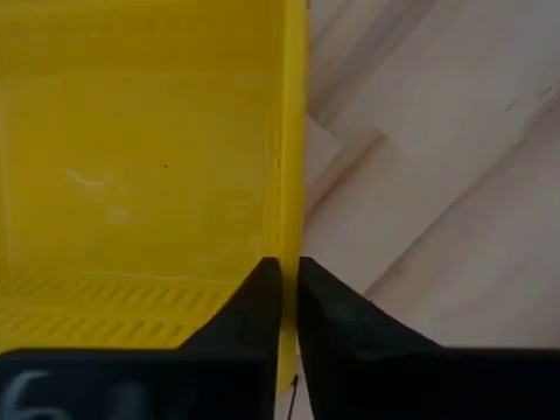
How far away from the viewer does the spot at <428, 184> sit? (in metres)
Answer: 0.302 m
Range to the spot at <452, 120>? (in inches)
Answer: 11.5 in
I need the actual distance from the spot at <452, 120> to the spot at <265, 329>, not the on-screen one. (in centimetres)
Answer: 27.7 cm
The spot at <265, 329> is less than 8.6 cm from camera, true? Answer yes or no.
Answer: yes
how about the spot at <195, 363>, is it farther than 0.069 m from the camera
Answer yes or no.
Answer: no
